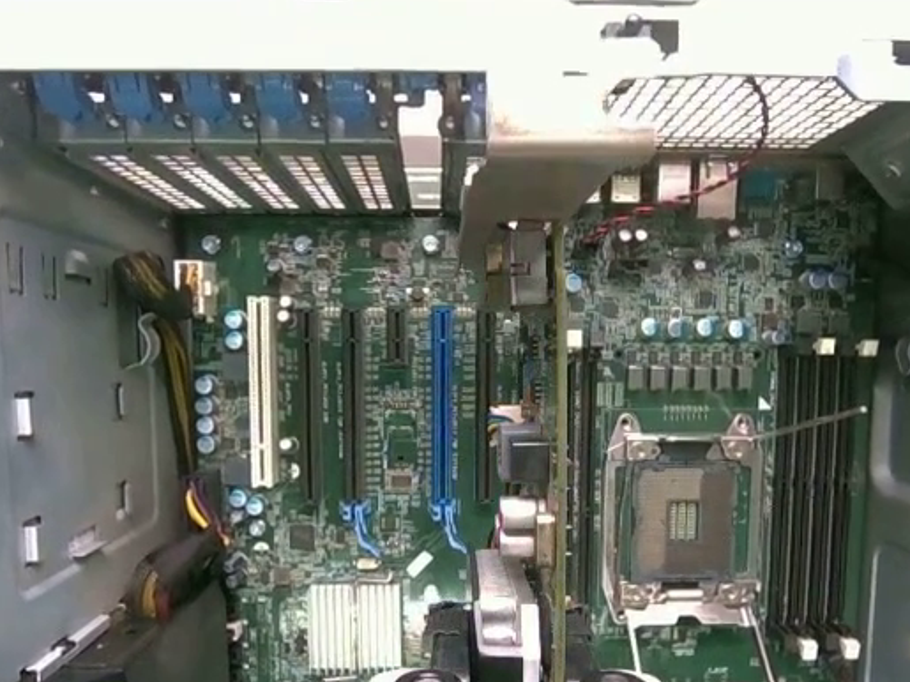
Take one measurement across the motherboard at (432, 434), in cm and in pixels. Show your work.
Physical size ≈ 31.6 cm
Endpoints: (196, 430), (862, 444)
Apparent size = sqrt((862 - 196)^2 + (444 - 430)^2) = 666 px
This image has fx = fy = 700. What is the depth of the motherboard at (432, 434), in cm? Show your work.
Depth = focal length * physical size / apparent size = 700 * 31.6 / 666 = 33.2 cm
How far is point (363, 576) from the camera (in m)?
0.332
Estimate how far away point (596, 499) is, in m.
0.333
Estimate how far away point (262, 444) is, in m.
0.313
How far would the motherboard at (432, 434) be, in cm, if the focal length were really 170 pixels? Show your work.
Depth = focal length * physical size / apparent size = 170 * 31.6 / 666 = 8.1 cm
